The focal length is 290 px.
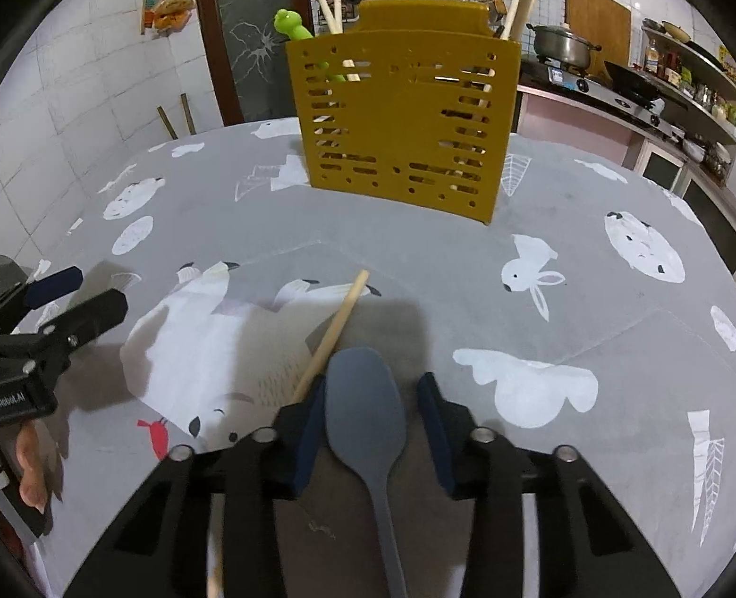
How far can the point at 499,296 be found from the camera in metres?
0.149

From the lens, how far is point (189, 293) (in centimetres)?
16.7

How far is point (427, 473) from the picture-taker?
0.322 feet

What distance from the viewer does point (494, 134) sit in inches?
5.63

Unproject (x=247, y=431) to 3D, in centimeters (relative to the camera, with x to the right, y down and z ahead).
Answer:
(-5.4, 5.8, 11.2)

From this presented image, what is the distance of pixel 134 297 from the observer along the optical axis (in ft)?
0.558

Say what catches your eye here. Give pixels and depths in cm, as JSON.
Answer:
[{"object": "yellow holey plastic utensil box", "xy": [404, 122], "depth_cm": 16.0}, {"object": "grey-blue rubbery spoon", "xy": [364, 410], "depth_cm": 11.0}, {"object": "tabletop", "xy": [465, 277], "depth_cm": 15.8}]

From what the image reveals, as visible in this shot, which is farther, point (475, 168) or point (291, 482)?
point (475, 168)

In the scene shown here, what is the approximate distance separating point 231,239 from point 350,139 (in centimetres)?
11.2

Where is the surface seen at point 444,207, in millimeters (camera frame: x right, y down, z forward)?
(55, -66, 197)

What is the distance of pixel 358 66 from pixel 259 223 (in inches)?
5.23

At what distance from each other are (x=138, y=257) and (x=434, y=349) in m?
0.254

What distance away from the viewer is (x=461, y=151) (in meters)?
0.160

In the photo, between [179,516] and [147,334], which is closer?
[179,516]

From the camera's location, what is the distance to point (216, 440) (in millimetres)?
108

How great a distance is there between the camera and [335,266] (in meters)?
0.169

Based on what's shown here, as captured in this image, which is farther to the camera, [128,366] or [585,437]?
[128,366]

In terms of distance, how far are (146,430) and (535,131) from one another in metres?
1.155
